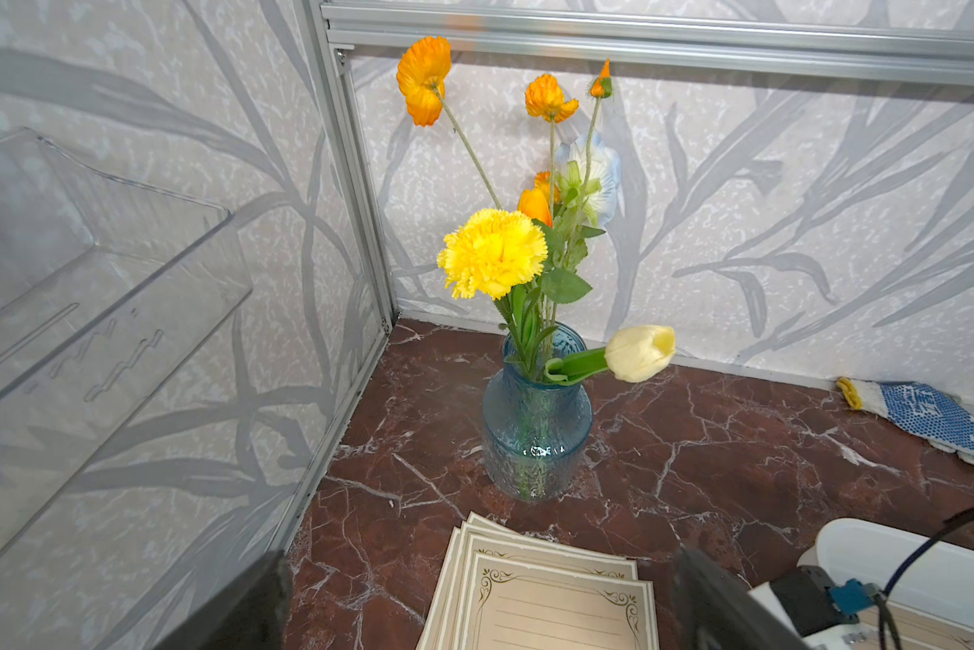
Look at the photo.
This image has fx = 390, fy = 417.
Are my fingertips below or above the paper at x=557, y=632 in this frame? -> above
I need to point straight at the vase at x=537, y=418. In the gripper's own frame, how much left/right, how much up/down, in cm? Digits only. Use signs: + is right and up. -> (+5.8, -14.4)
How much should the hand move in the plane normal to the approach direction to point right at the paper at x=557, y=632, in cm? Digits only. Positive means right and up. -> (+7.8, -32.7)
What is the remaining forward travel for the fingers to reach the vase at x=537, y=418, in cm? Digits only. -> 25.2
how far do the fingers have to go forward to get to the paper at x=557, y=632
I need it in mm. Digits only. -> 167
